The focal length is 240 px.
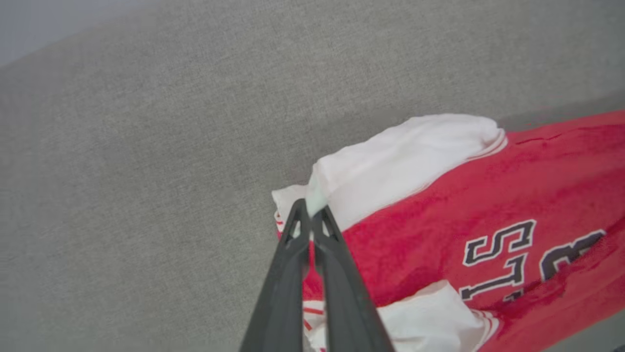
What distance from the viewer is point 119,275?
18.9cm

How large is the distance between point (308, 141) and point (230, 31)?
4.61 inches

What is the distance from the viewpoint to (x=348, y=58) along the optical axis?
0.204 meters

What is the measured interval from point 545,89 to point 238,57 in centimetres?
27.7

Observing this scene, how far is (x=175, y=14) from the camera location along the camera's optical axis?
0.207m

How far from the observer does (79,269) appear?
0.189 meters

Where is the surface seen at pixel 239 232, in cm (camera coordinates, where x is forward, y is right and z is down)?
(19.2, -5.7, 5.2)

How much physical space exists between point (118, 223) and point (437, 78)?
29.4 cm

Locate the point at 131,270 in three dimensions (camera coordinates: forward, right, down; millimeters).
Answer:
(189, -145, 83)

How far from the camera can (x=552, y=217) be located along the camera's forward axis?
0.182 meters

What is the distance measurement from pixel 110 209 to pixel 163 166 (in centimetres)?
5.7

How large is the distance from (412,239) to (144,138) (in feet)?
0.749

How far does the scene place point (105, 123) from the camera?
0.198 meters

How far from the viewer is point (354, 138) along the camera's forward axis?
0.199 metres

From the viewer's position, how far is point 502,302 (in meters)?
0.181

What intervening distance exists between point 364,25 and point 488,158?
5.84 inches

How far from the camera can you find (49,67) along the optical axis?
20.3 centimetres

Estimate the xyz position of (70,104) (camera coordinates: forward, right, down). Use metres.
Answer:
(0.200, -0.210, -0.055)
